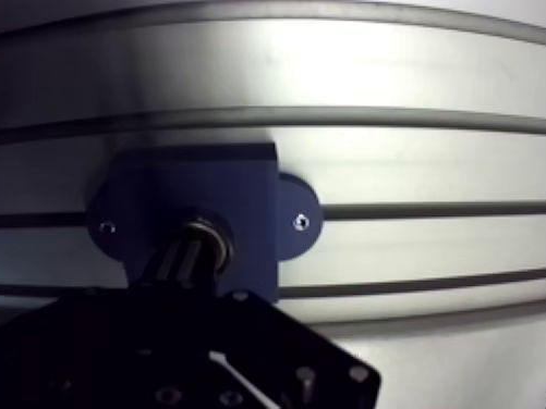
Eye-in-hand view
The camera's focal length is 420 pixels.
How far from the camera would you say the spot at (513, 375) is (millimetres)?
263 mm.
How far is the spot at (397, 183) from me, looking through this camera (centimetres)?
20.6 cm.
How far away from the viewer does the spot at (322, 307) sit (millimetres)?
237 mm.
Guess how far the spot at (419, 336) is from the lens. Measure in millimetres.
239 mm.
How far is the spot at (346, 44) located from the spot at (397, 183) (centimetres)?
7.4 cm.
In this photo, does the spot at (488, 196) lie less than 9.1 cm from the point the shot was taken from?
Nope.
